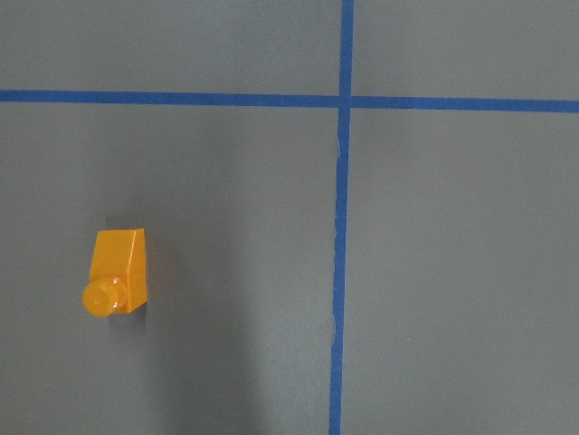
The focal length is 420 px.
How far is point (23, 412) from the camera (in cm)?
36.0
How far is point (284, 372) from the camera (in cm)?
36.0
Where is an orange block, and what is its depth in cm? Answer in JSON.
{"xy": [115, 290], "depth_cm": 30.6}
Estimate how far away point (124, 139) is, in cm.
34.9
